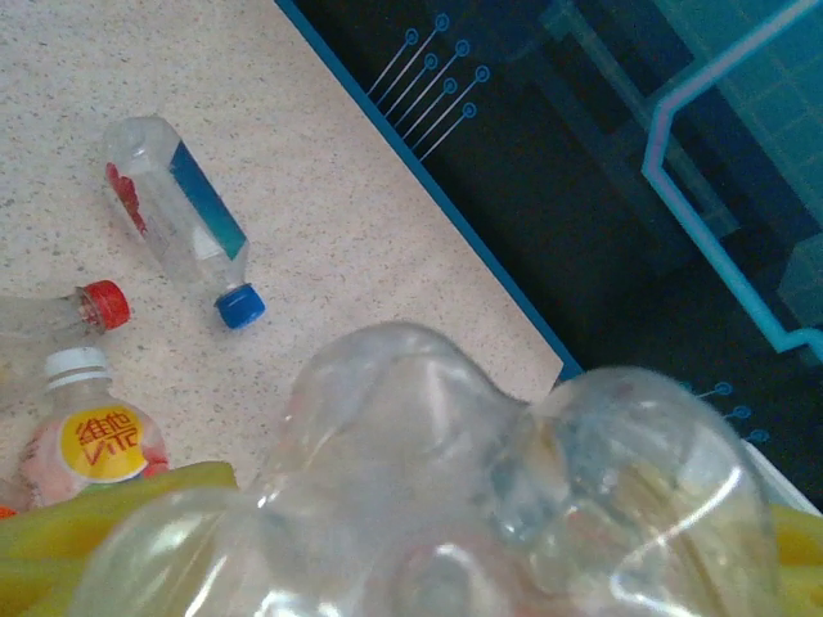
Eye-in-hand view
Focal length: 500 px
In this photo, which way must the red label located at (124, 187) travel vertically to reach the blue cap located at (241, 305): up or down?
Down.
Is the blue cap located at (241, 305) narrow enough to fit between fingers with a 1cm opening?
Nope.
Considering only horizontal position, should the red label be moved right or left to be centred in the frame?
Right.
